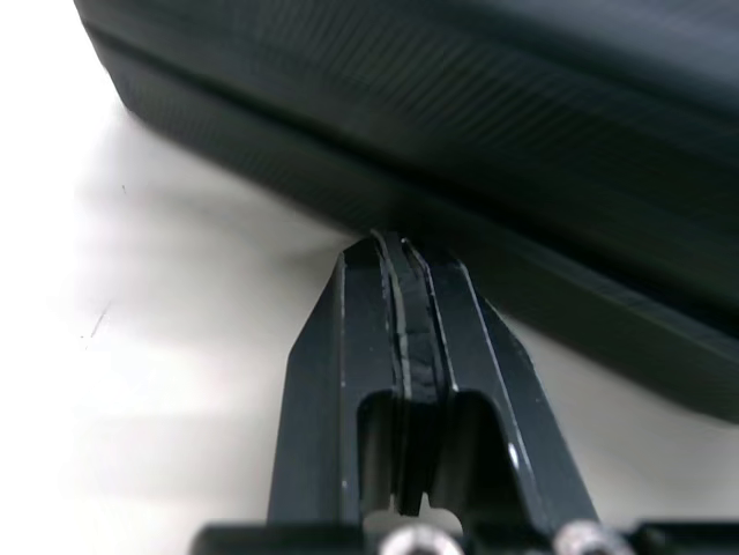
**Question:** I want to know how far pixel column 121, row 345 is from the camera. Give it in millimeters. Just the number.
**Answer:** 99

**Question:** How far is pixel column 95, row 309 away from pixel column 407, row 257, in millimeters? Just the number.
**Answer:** 76

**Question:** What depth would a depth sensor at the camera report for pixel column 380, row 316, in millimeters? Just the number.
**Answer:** 62

